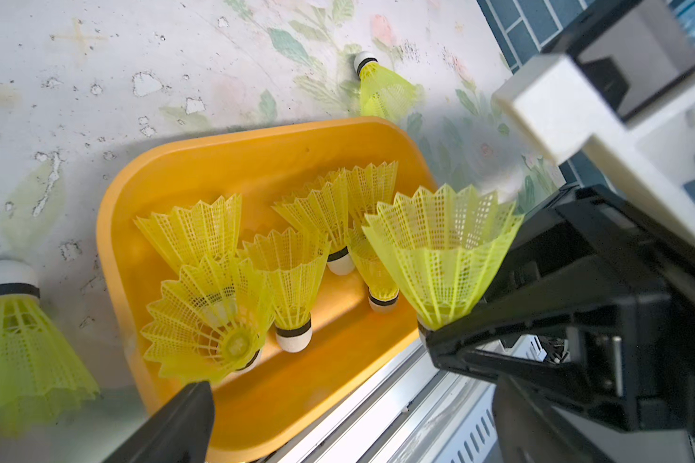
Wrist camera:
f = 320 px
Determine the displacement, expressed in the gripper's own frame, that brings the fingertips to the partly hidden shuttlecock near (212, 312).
left by 8.5 centimetres, down by 5.5 centimetres, forward by 8.4 centimetres
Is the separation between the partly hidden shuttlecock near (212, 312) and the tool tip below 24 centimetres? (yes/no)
yes
